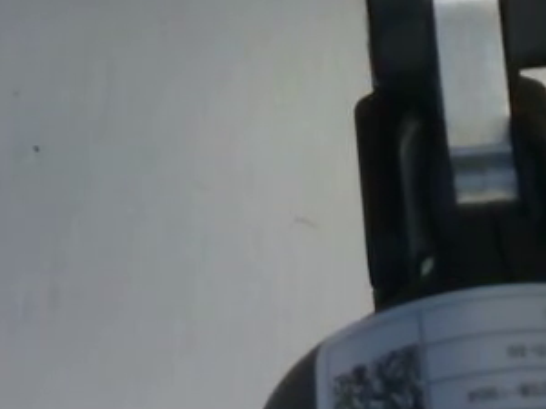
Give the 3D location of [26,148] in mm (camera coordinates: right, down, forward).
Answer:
(-113, -26, 508)

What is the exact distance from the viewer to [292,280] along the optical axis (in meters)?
0.595

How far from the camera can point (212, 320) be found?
59.7 centimetres

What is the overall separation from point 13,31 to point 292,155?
0.492 ft

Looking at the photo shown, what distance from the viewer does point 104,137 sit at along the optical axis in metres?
0.514

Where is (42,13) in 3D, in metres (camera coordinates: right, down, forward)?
(-0.099, -0.082, 0.472)

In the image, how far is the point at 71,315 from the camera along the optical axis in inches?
22.49

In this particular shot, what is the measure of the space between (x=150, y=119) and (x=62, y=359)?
150 mm

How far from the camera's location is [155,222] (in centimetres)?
55.0

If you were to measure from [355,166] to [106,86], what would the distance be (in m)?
0.136

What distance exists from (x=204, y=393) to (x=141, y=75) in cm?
20.9

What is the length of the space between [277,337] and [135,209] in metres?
0.123

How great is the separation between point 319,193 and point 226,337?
3.98 inches

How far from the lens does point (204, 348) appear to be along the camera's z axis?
60.7cm

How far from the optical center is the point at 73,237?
543 millimetres

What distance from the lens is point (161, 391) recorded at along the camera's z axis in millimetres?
618

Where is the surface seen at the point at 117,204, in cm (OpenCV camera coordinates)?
(-7.6, 0.0, 53.9)

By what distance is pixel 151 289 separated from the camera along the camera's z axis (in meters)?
0.574
